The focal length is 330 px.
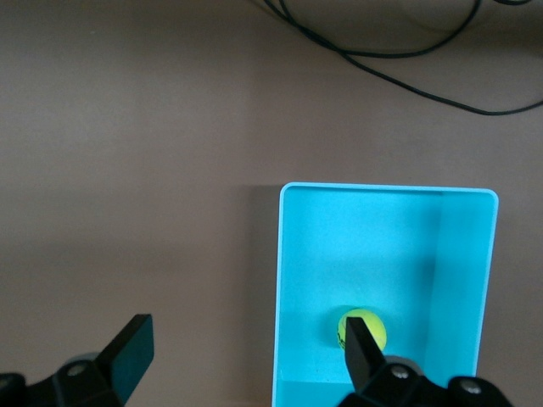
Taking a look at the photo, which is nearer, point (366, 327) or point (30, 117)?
point (366, 327)

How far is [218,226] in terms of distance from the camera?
46.2 cm

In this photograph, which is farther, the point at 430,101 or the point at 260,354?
the point at 260,354

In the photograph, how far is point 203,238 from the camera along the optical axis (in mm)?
464

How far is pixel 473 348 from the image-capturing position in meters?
0.383

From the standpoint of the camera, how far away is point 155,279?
18.56 inches

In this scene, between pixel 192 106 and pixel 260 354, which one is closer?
pixel 192 106

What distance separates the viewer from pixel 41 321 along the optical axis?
18.85 inches

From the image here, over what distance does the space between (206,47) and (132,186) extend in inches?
8.34

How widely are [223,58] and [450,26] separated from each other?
30.3 centimetres

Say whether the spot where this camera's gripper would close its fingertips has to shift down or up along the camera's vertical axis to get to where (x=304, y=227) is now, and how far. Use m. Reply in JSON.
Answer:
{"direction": "up", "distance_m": 0.028}

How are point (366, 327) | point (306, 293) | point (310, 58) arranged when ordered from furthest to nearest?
1. point (306, 293)
2. point (310, 58)
3. point (366, 327)

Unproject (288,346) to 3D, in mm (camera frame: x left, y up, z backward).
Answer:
(-21, -210, -485)

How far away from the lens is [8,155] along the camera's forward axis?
1.471ft

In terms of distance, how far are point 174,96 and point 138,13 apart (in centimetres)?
11.4

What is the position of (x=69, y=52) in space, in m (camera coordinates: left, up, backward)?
(0.271, 0.202, -0.431)

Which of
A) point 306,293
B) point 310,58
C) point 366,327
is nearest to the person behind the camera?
point 366,327

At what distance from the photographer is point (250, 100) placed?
44.0cm

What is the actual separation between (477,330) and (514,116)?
0.289 meters

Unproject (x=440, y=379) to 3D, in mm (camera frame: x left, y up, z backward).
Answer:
(-228, -238, -444)

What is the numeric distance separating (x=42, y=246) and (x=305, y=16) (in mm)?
482

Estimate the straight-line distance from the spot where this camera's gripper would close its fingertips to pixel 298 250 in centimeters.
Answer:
30.5

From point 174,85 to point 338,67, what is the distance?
0.221 metres

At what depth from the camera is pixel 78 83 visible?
0.436 metres

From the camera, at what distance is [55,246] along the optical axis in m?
0.465

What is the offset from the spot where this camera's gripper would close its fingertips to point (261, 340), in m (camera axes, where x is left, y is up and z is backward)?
(0.007, -0.141, -0.320)

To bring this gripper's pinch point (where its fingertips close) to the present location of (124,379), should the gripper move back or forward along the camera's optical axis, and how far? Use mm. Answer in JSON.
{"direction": "back", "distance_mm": 43}
